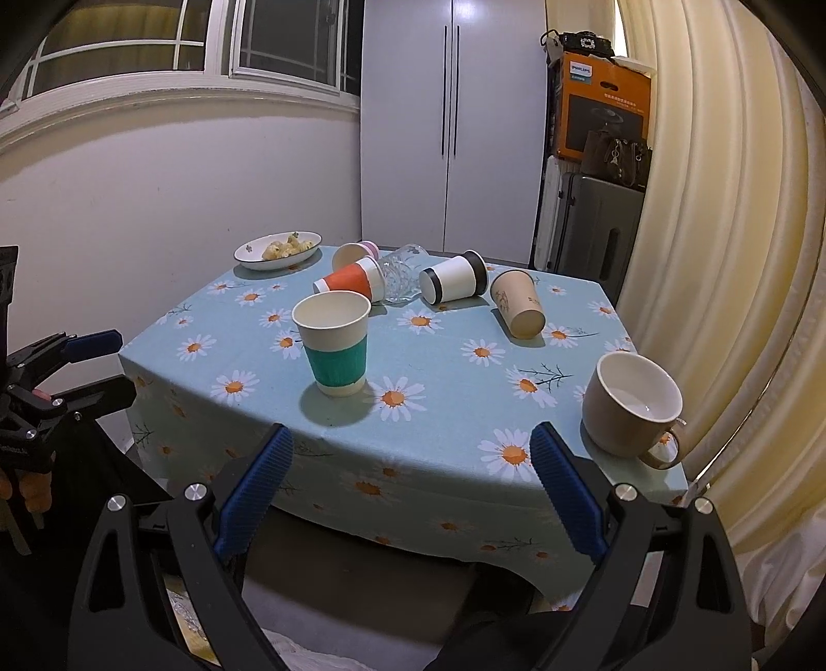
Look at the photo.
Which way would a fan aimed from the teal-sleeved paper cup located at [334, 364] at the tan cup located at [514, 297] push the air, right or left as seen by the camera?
right

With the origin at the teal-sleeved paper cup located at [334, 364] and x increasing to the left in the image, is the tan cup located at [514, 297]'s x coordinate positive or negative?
negative

